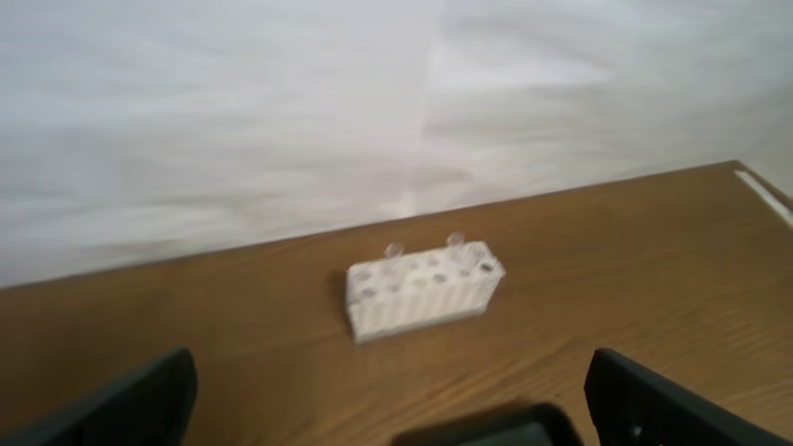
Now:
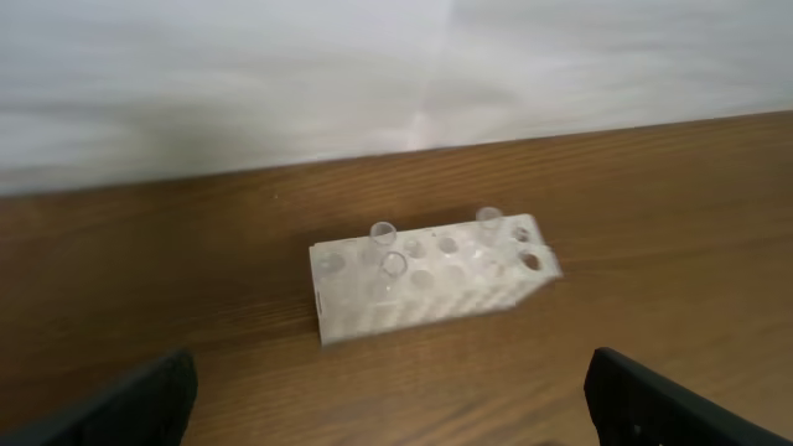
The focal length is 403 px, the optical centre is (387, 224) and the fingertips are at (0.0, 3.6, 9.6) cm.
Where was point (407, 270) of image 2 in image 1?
[410, 276]
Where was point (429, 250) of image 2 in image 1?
[422, 265]
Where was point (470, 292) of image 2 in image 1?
[451, 289]
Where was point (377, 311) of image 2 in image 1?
[394, 302]
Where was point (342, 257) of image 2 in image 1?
[369, 271]
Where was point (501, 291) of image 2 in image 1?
[471, 290]
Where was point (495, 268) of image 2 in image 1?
[465, 272]
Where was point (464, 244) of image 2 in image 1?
[443, 260]
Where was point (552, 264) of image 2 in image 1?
[500, 268]
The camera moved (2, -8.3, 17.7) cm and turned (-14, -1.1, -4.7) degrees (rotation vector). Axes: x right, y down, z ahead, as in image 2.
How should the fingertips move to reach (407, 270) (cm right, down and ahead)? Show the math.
Match in image 1: (410, 276)
Lens distortion: small
Without the rotation = (410, 276) rotated by (14, 1.1, 4.7) degrees = (417, 179)
Disparity in y = 179 − 270 = -91 px
Pixels from centre = 179 − 224 = -45 px
Depth = (focal length × move down − pixels from centre × move ahead) / disparity = (403 × (-8.3) − (-45) × 17.7) / (-91) = (-3344.9 − (-796.5)) / (-91) = -2548.4 / (-91) = 28.0 cm
Right of the camera = (x − centre x) × depth / focal length = (407 − 387) × 28.0 / 403 = 1.4 cm
Down from the camera = (y − centre y) × depth / focal length = (270 − 224) × 28.0 / 403 = 3.2 cm
From the fingertips = (right, down, depth) − fingertips = (1.4, 3.2, 28.0) − (0.0, 3.6, 9.6) = (1.4, -0.4, 18.4) cm
Between the fingers? no
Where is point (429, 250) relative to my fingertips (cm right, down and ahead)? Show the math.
Match in image 1: (422, 265)
Lens distortion: small
Without the rotation = (422, 265) rotated by (14, 1.1, 4.7) degrees = (431, 169)
Disparity in y = 169 − 250 = -81 px
Pixels from centre = 169 − 224 = -55 px
Depth = (focal length × move down − pixels from centre × move ahead) / disparity = (403 × (-8.3) − (-55) × 17.7) / (-81) = (-3344.9 − (-973.5)) / (-81) = -2371.4 / (-81) = 29.3 cm
Right of the camera = (x − centre x) × depth / focal length = (429 − 387) × 29.3 / 403 = 3.1 cm
Down from the camera = (y − centre y) × depth / focal length = (250 − 224) × 29.3 / 403 = 1.9 cm
From the fingertips = (right, down, depth) − fingertips = (3.1, 1.9, 29.3) − (0.0, 3.6, 9.6) = (3.1, -1.7, 19.7) cm
Between the fingers? no
